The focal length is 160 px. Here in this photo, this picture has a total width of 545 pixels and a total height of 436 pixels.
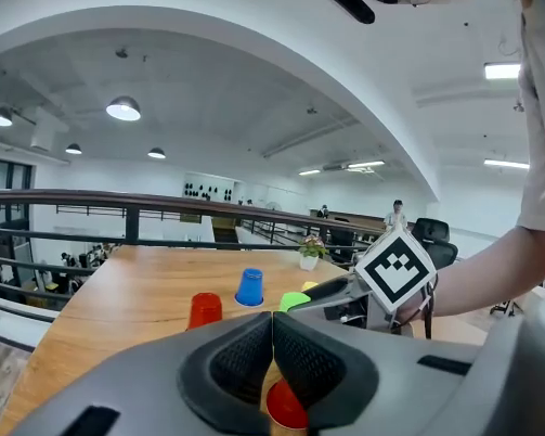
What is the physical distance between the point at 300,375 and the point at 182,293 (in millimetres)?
377

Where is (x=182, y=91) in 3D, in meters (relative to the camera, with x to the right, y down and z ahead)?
(-1.894, -2.750, 2.822)

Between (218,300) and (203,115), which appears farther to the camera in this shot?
(203,115)

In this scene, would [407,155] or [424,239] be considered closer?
[424,239]

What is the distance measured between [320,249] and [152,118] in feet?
18.374

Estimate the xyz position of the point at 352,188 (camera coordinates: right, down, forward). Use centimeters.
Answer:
(263.9, -101.8, 510.2)

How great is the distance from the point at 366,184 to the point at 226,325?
577.3cm

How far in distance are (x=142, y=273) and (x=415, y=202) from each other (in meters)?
5.735

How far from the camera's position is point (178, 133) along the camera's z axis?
4.461m

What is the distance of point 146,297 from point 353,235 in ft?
9.609

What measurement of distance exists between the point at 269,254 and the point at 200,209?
1.369ft

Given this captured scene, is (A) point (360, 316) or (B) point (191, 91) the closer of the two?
(A) point (360, 316)

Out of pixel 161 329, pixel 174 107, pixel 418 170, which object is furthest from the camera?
pixel 174 107

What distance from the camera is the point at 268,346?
8.5 cm

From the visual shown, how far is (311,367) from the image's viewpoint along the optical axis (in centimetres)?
5.8

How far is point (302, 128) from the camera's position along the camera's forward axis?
158.70 inches

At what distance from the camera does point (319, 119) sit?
351.9cm

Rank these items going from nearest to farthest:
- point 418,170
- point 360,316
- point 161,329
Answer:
point 360,316
point 161,329
point 418,170

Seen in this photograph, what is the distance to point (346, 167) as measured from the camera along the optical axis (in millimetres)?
4837

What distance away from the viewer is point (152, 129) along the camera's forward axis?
4.094 m

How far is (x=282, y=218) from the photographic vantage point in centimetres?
102.3

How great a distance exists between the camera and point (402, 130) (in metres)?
1.762

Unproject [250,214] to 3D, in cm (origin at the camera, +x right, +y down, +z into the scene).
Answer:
(-12.2, -2.2, 91.8)
